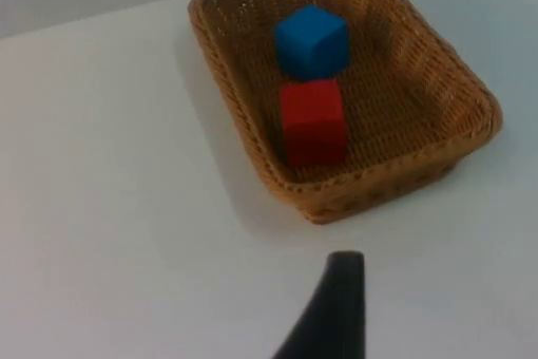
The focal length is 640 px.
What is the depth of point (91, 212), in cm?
52.9
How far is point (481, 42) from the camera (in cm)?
67.4
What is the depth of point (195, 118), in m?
0.604
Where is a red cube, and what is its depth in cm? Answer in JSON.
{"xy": [312, 116], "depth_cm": 51.1}
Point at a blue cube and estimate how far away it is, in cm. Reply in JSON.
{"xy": [312, 37], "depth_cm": 58.4}
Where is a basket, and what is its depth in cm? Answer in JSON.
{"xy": [420, 111], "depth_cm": 58.5}
